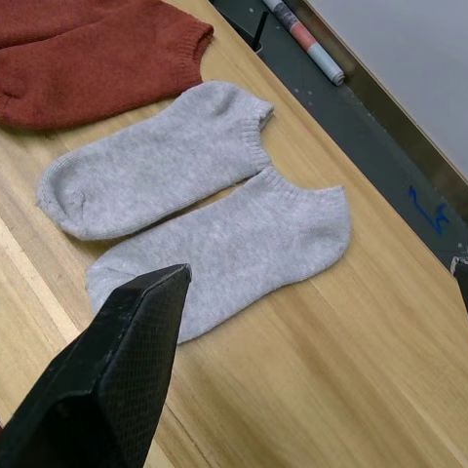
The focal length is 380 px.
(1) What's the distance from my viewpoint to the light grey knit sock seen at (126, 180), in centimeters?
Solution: Approximately 27.3 cm
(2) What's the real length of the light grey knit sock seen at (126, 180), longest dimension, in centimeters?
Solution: Approximately 19.2 cm
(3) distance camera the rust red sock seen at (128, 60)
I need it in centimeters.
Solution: Approximately 32.0 cm
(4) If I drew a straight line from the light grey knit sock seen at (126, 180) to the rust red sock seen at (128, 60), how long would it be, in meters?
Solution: Approximately 0.119 m
